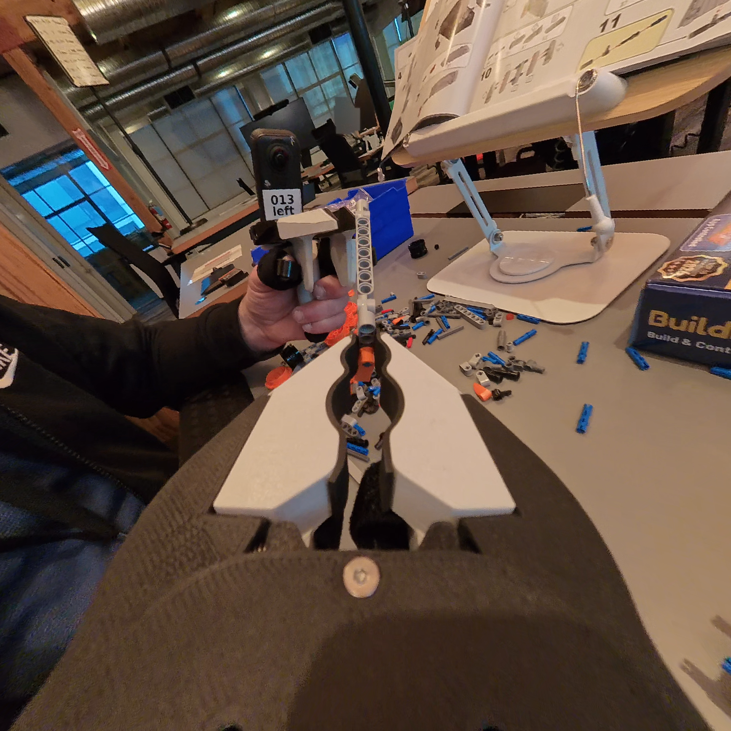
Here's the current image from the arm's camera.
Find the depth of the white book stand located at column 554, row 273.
approx. 34.9 centimeters
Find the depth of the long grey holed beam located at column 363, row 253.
approx. 15.8 centimeters
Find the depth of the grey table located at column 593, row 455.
approx. 20.0 centimeters
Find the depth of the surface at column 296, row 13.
approx. 499.4 centimeters
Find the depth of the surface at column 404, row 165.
approx. 38.0 centimeters
